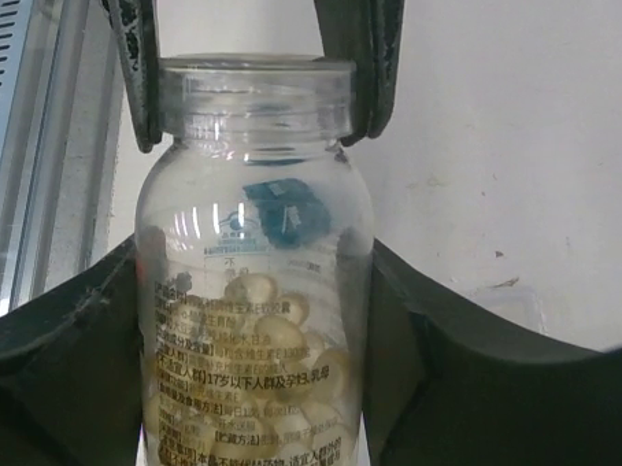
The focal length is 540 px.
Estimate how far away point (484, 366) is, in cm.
5.9
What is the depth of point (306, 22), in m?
0.37
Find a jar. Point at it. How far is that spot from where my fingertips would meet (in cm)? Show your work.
Where the fingertips would meet: at (254, 239), depth ≈ 14.9 cm
Jar: at (255, 217), depth ≈ 9.5 cm
Forward = object depth − fingertip depth = 9.5 − 14.9 = -5.4 cm
Right of the fingertips ≈ 0.1 cm
Down from the fingertips ≈ -1.0 cm
Total distance = √(forward² + right² + down²) = √((-5.4)² + 0.1² + (-1.0)²) = 5.5 cm
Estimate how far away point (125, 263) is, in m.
0.11
